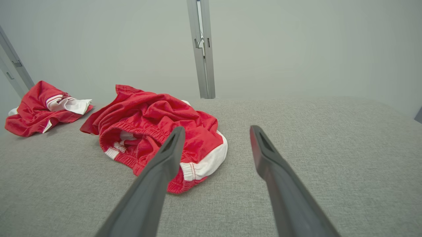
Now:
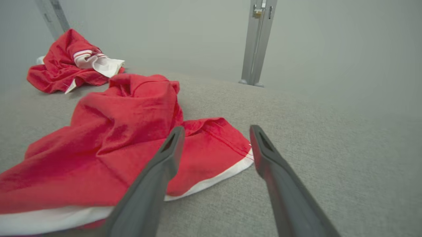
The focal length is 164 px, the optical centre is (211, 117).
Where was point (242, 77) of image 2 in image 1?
[201, 96]
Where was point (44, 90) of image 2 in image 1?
[22, 134]
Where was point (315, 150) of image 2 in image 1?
[242, 130]
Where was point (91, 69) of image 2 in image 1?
[63, 110]
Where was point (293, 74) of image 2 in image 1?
[240, 86]
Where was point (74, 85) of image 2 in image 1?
[50, 125]
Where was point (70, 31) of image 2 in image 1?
[40, 82]
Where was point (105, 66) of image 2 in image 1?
[75, 105]
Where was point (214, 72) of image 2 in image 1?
[176, 97]
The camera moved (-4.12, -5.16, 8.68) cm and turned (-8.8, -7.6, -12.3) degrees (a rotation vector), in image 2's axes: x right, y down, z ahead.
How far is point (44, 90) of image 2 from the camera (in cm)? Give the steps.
Same point in image 1: (22, 134)
Lens distortion: too large to triangulate
Estimated depth ~ 32.0 cm
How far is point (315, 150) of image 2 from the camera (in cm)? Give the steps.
Same point in image 1: (242, 130)
Lens distortion: small
Corrected for the turn = (242, 130) rotated by (8.8, 7.6, 12.3) degrees = (264, 114)
Disparity in x = 264 - 315 = -51 px
Pixels from centre = 264 - 211 = 53 px
Depth = (focal length * move right - pixels from centre * move ahead) / disparity = (164 * (-4.12) - 53 * 8.68) / (-51) = (-675.68 - 460.04) / (-51) = -1135.72 / (-51) = 22.3 cm
